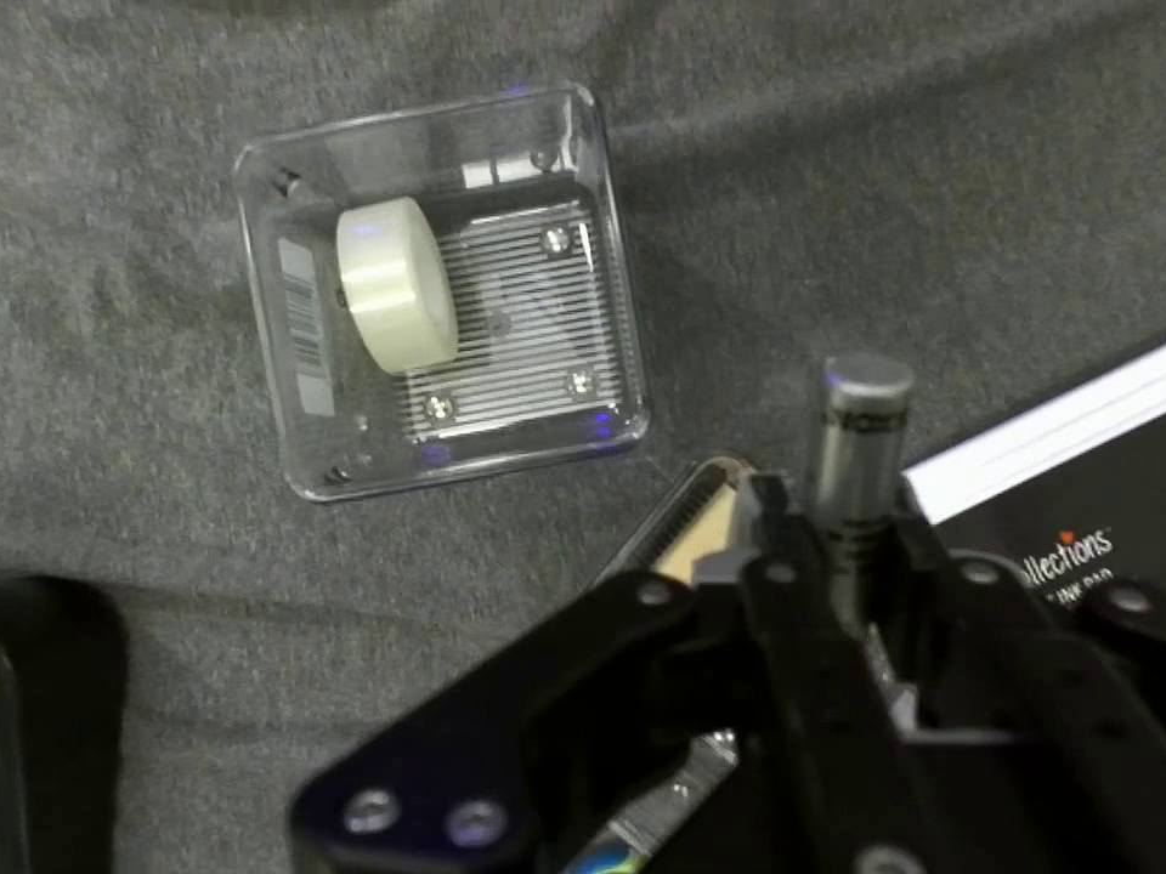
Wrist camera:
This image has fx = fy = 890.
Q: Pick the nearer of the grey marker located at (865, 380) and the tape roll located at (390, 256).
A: I'd say the grey marker.
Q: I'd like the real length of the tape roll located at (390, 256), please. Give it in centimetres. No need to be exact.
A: Around 5 centimetres long.
